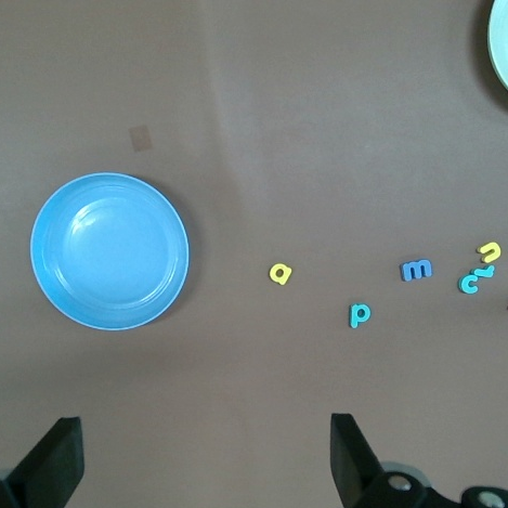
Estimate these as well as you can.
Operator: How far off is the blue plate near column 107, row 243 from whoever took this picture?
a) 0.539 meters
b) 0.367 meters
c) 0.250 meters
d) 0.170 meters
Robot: a
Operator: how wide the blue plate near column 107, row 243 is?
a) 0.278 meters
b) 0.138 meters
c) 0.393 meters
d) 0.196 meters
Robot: d
